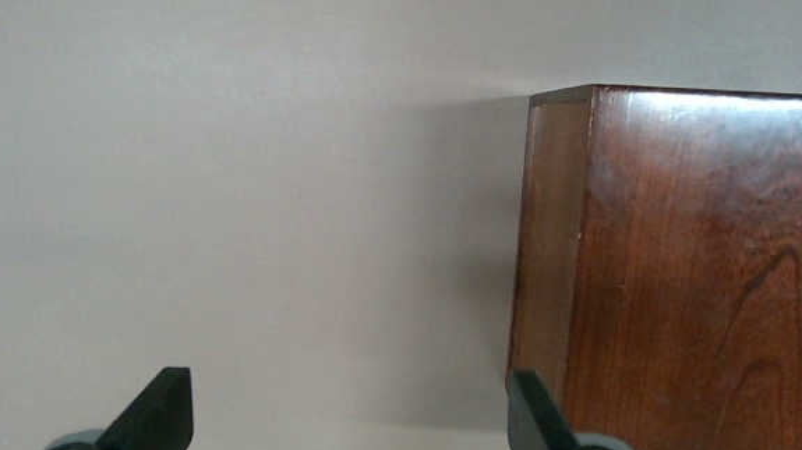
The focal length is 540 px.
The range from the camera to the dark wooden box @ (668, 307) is 411 mm.
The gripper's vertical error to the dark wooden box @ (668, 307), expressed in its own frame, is 46 mm down.
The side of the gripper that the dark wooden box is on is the right.
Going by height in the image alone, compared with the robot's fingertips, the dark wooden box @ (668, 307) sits higher.
